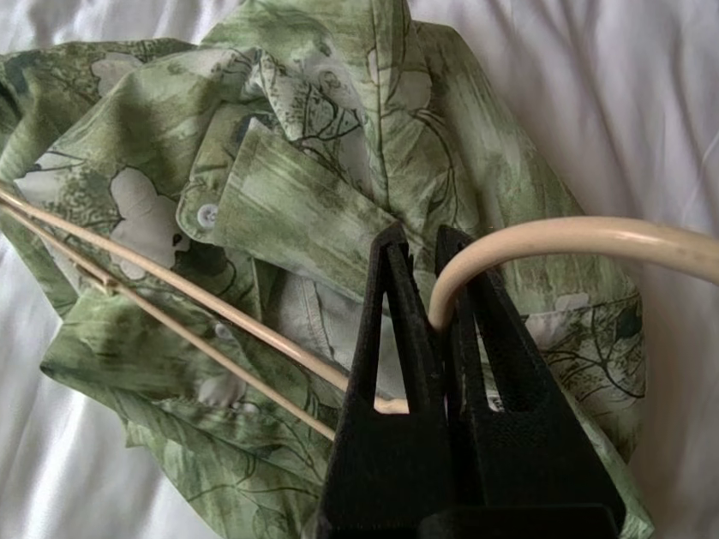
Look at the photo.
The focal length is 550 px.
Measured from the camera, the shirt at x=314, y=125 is 28 cm away.
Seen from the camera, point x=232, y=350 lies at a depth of 28 cm.
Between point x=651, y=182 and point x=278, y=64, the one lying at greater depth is point x=651, y=182.
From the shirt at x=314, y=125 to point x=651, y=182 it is 23 cm.
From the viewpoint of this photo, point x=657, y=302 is 36 cm away.
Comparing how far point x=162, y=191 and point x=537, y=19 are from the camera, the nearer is point x=162, y=191.
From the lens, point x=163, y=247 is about 28 cm away.
